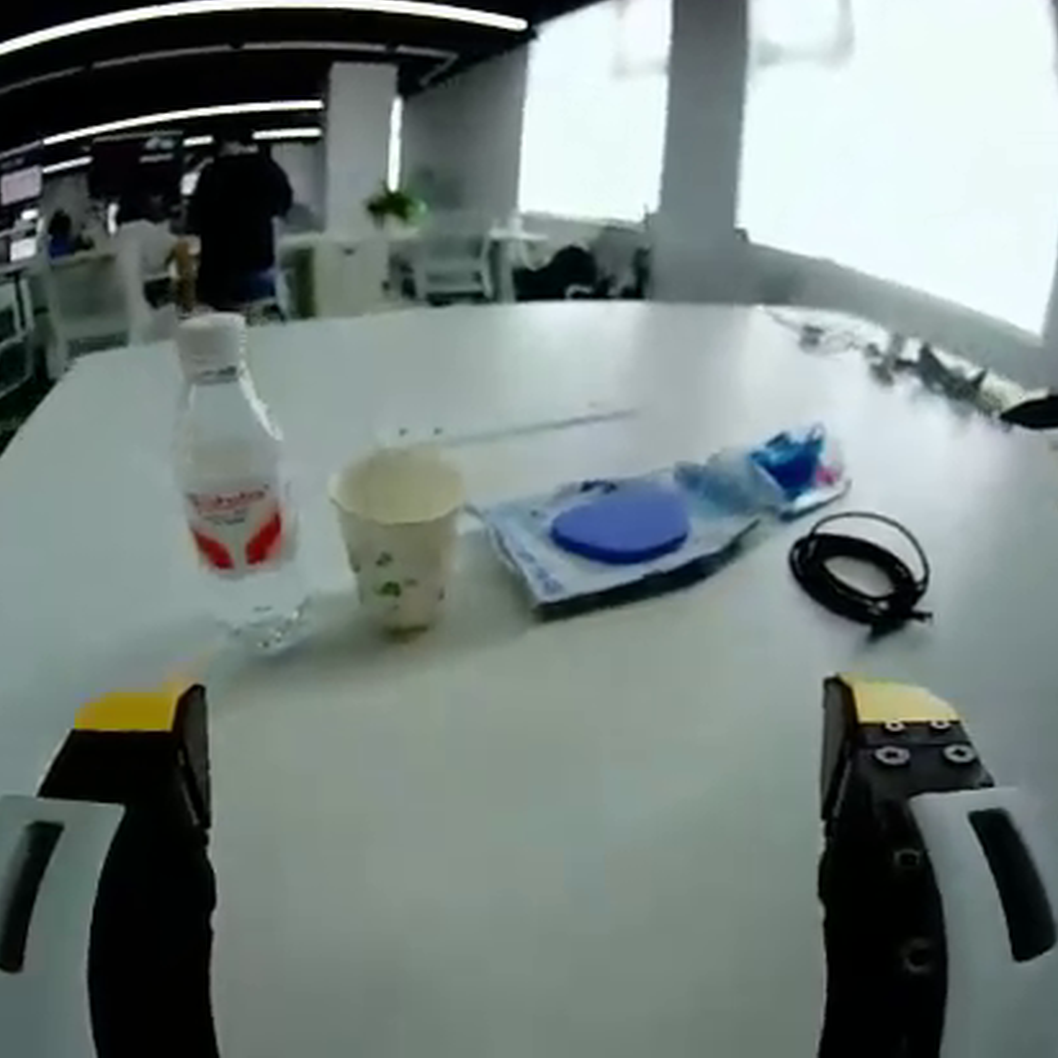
Let's figure out how wide the paper cup located at column 397, row 536 is. In centimeters, please. Round it. Tell me briefly.
6 centimetres wide.
what is distance between the white counter located at column 498, row 879 and the white table located at column 655, row 776
In centimeters, please. Round it. Tell me briefly.
It comes to 9 centimetres.
longest dimension the paper cup located at column 397, row 536
In centimeters, please. Round it. Tell me briefly.
Estimated 10 centimetres.
Which one is more distant from the lens: the white counter located at column 498, row 879 or the paper cup located at column 397, row 536? Tell me briefly.
The more distant is the paper cup.
Give me the depth of the white table located at column 655, row 776. In centimeters, please. Round it. Tell me briefly.
Close to 21 centimetres.
